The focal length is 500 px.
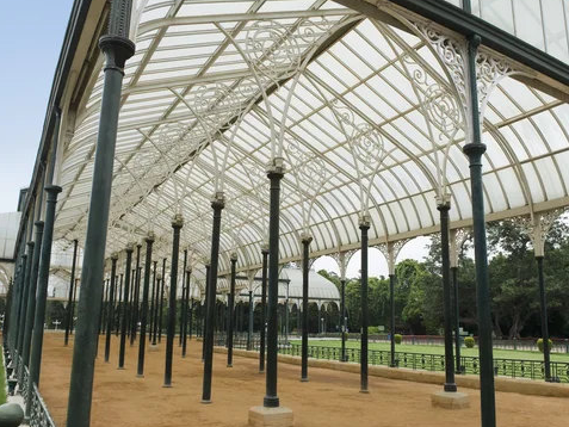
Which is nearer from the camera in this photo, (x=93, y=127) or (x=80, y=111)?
(x=80, y=111)

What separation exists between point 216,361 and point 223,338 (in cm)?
1800

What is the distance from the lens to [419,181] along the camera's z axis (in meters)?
22.5

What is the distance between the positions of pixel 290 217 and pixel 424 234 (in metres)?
11.2

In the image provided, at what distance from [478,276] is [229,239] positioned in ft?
117

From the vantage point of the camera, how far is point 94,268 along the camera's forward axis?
4.83 m

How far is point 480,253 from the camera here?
292 inches

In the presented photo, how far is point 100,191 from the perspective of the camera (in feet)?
16.5

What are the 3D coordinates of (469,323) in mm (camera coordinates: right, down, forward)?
(22304, 13305, 59216)

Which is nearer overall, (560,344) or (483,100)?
(483,100)

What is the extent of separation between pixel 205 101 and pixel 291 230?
731 inches

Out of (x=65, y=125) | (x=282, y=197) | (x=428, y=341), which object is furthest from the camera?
(x=428, y=341)

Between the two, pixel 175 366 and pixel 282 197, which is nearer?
pixel 175 366

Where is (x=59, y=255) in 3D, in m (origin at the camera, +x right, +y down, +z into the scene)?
(-25.12, 4.73, 56.04)

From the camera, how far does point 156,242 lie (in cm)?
4239

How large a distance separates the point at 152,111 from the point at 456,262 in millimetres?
13828

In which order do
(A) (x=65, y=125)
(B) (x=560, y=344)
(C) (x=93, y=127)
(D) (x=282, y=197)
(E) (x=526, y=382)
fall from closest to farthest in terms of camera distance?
(A) (x=65, y=125) → (E) (x=526, y=382) → (C) (x=93, y=127) → (D) (x=282, y=197) → (B) (x=560, y=344)

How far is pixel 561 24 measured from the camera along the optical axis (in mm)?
11438

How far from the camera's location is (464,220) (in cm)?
2140

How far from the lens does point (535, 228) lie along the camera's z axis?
60.2 ft

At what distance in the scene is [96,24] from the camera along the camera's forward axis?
7637 millimetres

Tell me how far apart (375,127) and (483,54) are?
9485 millimetres

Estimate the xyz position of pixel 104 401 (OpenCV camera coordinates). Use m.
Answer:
(-4.51, 4.71, 12.53)
